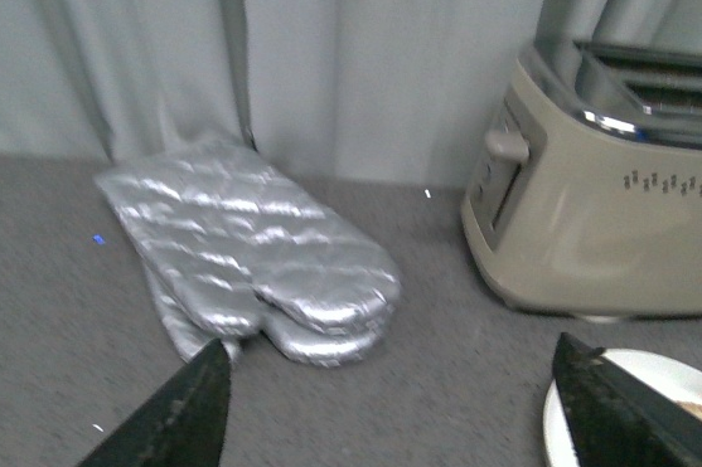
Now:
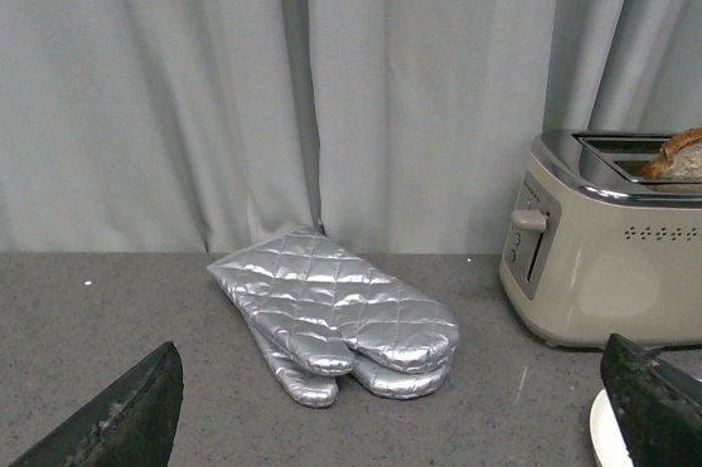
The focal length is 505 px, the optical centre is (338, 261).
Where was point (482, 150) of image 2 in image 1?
[455, 54]
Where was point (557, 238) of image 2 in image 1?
[536, 177]
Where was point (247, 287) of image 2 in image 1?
[141, 209]
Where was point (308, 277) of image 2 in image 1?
[223, 201]
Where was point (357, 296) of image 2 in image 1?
[280, 230]
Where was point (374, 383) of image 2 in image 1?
[287, 344]
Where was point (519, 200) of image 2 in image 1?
[496, 123]
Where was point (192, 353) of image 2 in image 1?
[63, 289]
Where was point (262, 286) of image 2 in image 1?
[162, 209]
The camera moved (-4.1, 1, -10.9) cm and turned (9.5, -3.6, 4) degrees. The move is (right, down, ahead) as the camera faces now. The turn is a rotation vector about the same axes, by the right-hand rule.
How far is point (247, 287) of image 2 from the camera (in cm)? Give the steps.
In image 1: (141, 209)
Lens distortion: small
Without the rotation = (141, 209) rotated by (-9.5, 3.6, -4) degrees = (177, 306)
Shift in x = 177 − 247 = -70 px
Pixels from centre = 177 − 338 = -161 px
Depth = (focal length × move right − pixels from centre × move ahead) ÷ shift = (505 × (-4.1) − (-161) × (-10.9)) ÷ (-70) = (-2070.5 − 1754.9) ÷ (-70) = -3825.4 ÷ (-70) = 54.6 cm
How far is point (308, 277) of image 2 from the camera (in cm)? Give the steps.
In image 1: (223, 201)
Lens distortion: small
Without the rotation = (223, 201) rotated by (-9.5, 3.6, -4) degrees = (256, 292)
Shift in x = 256 − 308 = -52 px
Pixels from centre = 256 − 338 = -82 px
Depth = (focal length × move right − pixels from centre × move ahead) ÷ shift = (505 × (-4.1) − (-82) × (-10.9)) ÷ (-52) = (-2070.5 − 893.8) ÷ (-52) = -2964.3 ÷ (-52) = 57.0 cm
